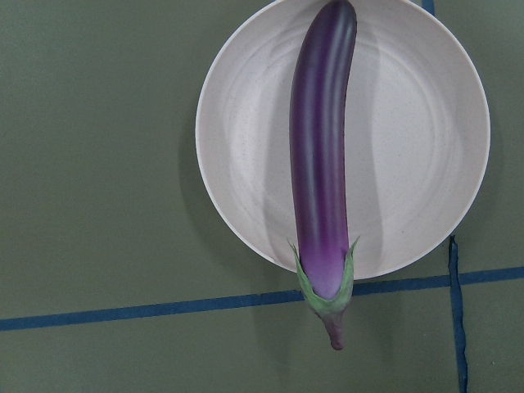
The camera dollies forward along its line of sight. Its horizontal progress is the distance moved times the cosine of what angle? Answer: approximately 89°
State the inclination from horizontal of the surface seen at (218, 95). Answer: approximately 42°
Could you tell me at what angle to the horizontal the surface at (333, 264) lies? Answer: approximately 17°
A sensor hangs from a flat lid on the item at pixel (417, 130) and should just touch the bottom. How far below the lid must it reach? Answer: approximately 2.6 cm
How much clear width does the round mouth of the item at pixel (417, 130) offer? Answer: approximately 21.8 cm
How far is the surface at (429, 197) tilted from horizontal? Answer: approximately 26°
